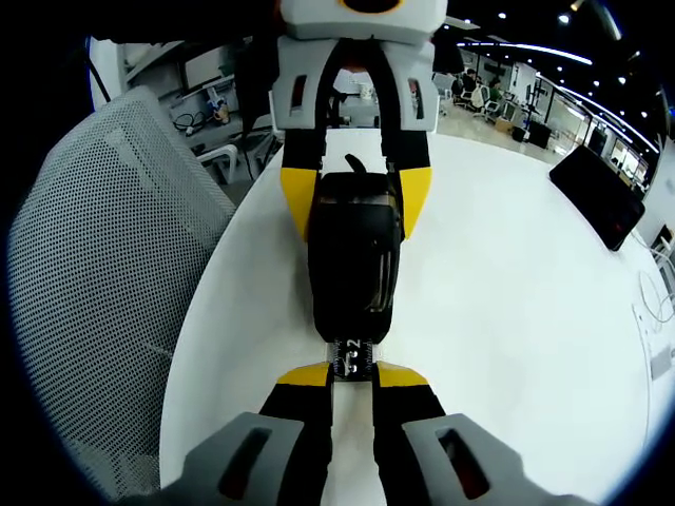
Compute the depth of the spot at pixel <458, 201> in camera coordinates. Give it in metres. 0.234
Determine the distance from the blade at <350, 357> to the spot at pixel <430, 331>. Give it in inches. 2.4
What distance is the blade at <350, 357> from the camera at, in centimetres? 11.6
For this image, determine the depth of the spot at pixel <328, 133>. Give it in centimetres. 39.0
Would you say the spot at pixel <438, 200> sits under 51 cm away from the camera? yes
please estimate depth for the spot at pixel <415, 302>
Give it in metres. 0.155
